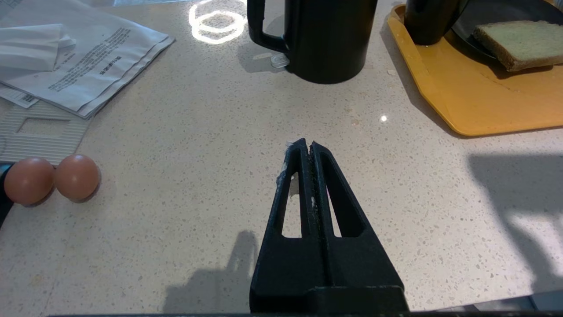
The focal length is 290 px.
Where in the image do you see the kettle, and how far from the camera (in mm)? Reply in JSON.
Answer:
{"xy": [327, 37], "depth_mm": 380}

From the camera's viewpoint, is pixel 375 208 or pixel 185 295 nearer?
pixel 185 295

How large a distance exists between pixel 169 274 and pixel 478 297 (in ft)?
1.109

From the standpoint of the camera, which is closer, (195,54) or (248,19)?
(248,19)

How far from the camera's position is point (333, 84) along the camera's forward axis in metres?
0.452

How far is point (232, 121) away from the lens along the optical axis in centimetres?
41.8

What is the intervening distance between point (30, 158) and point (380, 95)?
0.492 m

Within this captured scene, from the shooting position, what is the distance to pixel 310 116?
421 millimetres

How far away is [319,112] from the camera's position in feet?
1.389

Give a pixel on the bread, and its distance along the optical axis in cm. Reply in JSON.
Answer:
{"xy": [521, 41], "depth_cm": 44.6}

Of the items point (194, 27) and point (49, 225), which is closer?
point (49, 225)

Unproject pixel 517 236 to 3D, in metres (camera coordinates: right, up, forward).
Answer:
(0.278, -0.089, 0.329)

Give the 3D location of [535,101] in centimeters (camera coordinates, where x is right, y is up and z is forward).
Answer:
(38.8, 9.1, 42.9)

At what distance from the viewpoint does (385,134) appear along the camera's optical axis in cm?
40.2

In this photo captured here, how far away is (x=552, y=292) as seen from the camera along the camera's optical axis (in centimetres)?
30.2

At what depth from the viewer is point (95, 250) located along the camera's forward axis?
329 millimetres

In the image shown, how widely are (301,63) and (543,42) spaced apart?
385mm

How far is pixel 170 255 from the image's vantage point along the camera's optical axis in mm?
324

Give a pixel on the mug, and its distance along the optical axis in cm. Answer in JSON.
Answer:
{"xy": [429, 20], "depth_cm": 44.9}

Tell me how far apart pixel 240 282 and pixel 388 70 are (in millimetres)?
393
